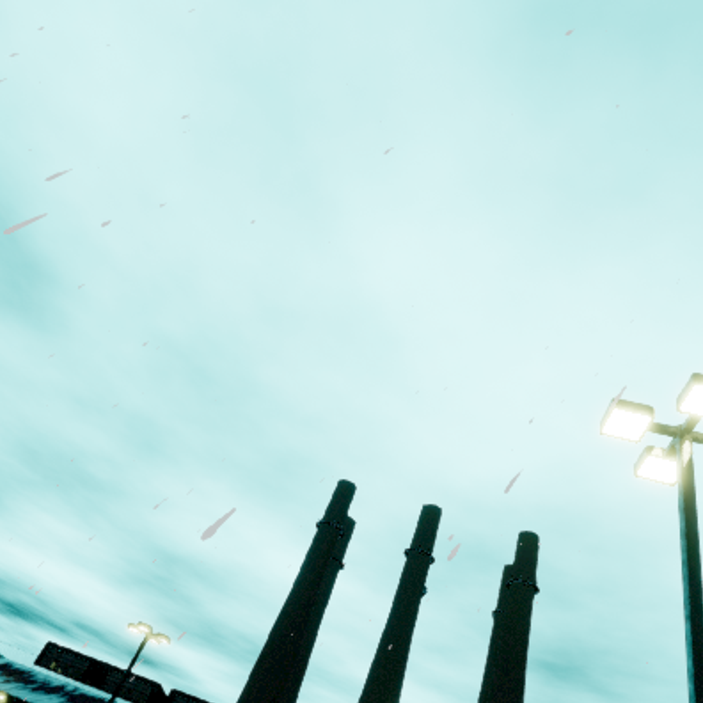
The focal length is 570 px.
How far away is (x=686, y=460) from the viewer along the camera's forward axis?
8.65 m

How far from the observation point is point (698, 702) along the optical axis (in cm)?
612

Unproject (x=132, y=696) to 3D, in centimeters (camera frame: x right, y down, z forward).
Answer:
(-1764, 2842, 4338)

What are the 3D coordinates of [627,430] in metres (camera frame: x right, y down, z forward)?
(4.66, 1.43, 9.36)

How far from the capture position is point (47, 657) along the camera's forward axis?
4566 cm

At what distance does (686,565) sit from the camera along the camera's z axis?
741 centimetres

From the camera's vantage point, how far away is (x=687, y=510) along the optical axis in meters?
7.99

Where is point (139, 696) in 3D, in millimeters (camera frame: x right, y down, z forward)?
(-17062, 28423, 43369)

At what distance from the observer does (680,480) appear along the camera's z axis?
845 centimetres

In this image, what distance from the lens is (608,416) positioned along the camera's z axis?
30.4 feet

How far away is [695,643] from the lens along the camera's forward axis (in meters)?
6.61

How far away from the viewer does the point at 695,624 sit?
6.78 meters
